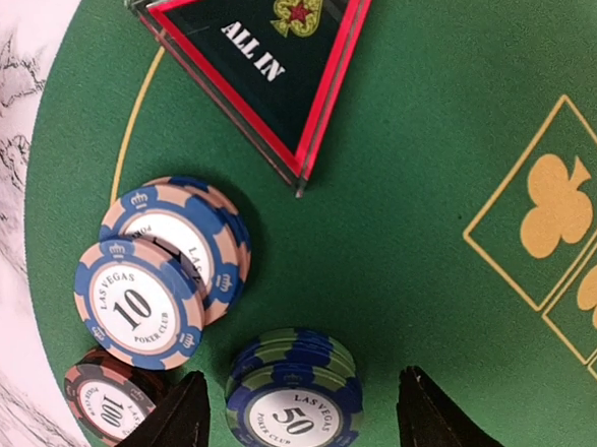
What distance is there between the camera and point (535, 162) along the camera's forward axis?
8.4 cm

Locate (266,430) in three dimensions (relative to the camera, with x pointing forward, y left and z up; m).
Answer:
(0.090, 0.009, -0.060)

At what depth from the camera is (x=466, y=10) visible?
7.6 centimetres

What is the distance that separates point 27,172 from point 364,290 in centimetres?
11.2

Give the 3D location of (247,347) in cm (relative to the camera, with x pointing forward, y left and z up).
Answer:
(9.5, 1.4, -3.5)

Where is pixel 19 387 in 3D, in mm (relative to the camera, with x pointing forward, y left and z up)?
(115, 129, -78)

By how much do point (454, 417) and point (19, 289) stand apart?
14.6 cm

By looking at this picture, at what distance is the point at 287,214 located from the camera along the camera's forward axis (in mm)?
90

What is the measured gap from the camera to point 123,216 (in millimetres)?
81

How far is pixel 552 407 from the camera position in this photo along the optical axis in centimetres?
10.5

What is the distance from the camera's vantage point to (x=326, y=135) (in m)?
0.09

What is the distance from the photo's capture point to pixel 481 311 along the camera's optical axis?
0.10 metres

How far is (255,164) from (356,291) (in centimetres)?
4.3

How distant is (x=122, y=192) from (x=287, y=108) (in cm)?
5.2

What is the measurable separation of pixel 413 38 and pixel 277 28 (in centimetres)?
3.5

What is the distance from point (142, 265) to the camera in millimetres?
80

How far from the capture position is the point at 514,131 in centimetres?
8.3

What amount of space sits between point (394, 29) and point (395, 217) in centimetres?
4.9
